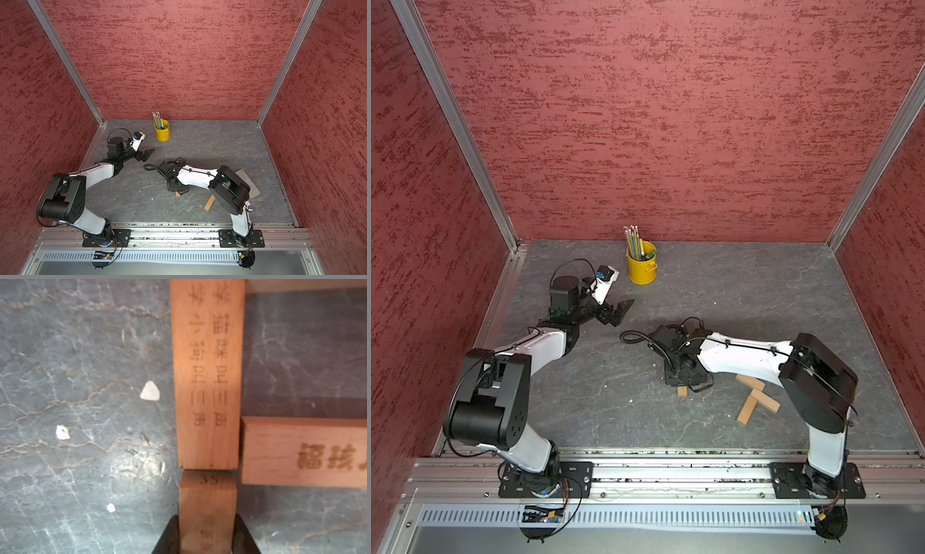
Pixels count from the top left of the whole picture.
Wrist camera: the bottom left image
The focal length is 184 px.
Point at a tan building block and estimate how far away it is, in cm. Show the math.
Pixel: (207, 495)
Endpoints: (178, 529), (233, 531)
Apparent size = √((233 − 178)² + (531 − 529)²) = 55 px
Actual size ≈ 2.4 cm
Depth = focal length × actual size ÷ apparent size = 184 × 2.4 ÷ 55 = 8.0 cm
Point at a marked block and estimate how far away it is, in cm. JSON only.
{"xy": [338, 455], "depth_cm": 7.3}
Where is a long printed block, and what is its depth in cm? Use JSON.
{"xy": [208, 362], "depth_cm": 6.6}
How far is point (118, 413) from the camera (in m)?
0.087
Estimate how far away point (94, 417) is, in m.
0.087
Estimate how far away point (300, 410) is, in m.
0.084
